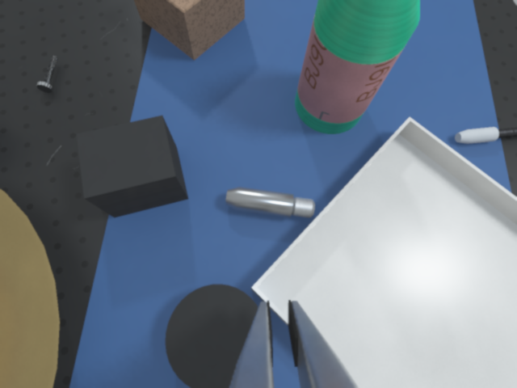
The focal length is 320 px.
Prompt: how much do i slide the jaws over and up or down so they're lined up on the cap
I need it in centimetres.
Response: 3.5 centimetres left, 2.5 centimetres down

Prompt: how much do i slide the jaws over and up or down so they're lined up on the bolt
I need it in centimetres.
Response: 15.9 centimetres left, 11.0 centimetres up

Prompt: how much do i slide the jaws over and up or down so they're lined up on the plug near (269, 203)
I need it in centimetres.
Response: 0.1 centimetres left, 3.3 centimetres up

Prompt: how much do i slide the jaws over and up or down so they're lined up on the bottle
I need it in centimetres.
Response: 3.8 centimetres right, 11.3 centimetres up

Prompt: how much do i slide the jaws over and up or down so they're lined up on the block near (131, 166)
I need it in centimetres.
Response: 7.7 centimetres left, 5.8 centimetres up

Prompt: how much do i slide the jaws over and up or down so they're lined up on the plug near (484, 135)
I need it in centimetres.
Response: 15.0 centimetres right, 7.0 centimetres up

